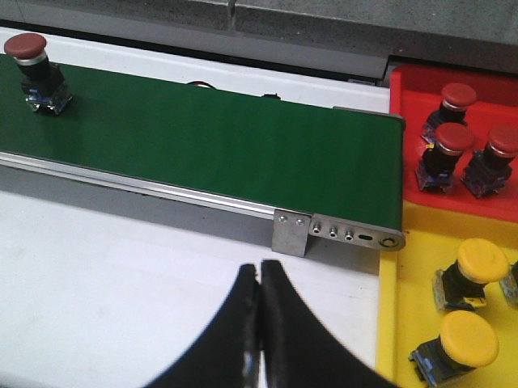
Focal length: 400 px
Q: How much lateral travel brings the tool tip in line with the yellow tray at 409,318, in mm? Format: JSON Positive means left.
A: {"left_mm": -131}
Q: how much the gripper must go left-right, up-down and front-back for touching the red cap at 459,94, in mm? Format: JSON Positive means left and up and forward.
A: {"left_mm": -218, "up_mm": 8, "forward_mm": 354}
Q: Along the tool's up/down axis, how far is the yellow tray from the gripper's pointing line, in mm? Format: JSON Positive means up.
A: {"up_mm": -166}
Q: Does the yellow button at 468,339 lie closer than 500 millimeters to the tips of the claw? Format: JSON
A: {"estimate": true}
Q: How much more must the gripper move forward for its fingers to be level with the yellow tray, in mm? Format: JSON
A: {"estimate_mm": 195}
